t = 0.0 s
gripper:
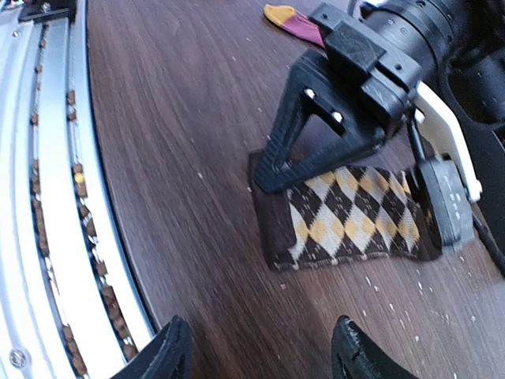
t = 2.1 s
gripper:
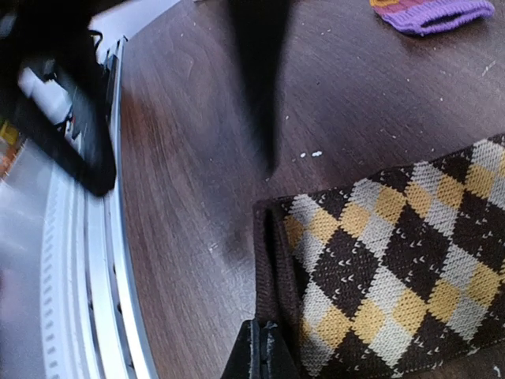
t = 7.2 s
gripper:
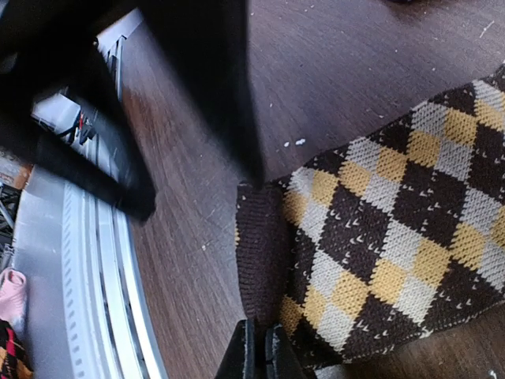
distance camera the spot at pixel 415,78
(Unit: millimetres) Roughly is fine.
99
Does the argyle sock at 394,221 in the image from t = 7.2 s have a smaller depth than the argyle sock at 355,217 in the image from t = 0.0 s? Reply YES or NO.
YES
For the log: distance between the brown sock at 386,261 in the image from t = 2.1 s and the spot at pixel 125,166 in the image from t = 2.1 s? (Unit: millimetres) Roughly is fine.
195
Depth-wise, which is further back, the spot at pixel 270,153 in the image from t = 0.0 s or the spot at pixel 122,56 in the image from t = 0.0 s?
spot at pixel 122,56 in the image from t = 0.0 s
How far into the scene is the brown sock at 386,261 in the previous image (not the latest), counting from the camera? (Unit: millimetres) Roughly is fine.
85
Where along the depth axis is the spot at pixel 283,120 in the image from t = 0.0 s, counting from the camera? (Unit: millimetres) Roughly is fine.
154
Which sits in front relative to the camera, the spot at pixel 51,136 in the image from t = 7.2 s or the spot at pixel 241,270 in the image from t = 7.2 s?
spot at pixel 51,136 in the image from t = 7.2 s
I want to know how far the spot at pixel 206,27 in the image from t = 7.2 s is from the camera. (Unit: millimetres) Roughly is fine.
43
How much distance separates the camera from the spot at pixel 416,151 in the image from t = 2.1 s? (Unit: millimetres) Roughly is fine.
104
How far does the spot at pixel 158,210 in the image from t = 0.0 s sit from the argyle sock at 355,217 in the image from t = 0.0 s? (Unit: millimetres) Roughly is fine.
133
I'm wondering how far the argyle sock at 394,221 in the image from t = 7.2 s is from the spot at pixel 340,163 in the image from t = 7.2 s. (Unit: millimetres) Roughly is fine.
31
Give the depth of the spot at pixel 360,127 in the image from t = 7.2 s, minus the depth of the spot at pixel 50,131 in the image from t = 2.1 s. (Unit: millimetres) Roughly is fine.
39
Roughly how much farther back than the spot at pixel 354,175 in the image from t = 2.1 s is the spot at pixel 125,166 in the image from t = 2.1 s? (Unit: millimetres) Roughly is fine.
86
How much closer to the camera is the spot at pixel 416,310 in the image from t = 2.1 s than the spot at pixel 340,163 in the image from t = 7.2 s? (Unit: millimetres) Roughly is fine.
25
